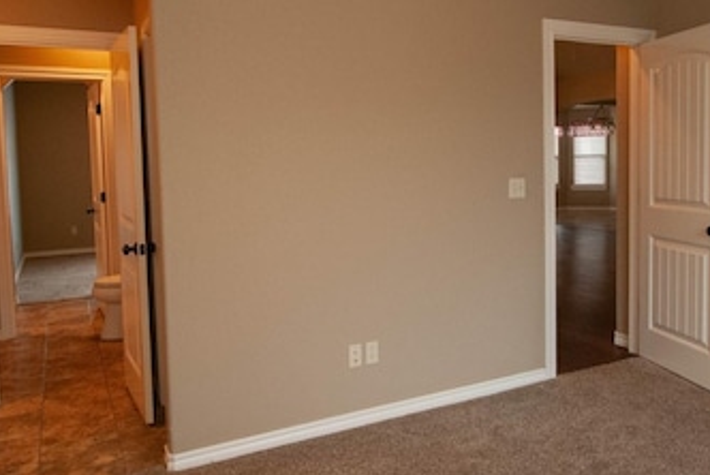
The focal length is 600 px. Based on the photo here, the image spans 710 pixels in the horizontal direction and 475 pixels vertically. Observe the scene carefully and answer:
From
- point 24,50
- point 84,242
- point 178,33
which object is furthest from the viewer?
point 84,242

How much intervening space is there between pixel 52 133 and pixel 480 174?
24.5ft

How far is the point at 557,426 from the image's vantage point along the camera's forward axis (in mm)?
2982

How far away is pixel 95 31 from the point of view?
3.34 metres

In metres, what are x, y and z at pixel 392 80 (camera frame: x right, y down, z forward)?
(0.19, -0.80, 2.99)

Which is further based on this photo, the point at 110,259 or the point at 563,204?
the point at 563,204

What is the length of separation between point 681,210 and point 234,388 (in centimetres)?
265

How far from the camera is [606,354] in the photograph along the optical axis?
13.0 feet

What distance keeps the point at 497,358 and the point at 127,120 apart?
2373 mm

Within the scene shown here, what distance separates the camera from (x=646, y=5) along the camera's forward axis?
12.0 ft

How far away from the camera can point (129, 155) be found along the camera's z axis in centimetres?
307

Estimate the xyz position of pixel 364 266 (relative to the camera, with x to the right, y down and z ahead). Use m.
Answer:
(0.05, 0.14, 3.03)

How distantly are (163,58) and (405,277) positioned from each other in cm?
156

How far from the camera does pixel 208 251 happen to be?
270 cm

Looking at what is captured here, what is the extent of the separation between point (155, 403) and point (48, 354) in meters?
1.65

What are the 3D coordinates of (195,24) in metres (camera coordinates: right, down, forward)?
(-0.68, -0.92, 2.56)

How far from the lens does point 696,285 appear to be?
3324 mm

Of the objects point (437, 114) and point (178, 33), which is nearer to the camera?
point (178, 33)

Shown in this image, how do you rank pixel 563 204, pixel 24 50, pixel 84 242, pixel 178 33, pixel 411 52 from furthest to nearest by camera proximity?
pixel 563 204 > pixel 84 242 > pixel 24 50 > pixel 411 52 > pixel 178 33

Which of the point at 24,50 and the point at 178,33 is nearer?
the point at 178,33

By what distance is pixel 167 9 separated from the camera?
2.51m

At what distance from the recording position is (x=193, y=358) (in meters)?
2.72

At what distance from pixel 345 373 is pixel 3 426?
185 cm
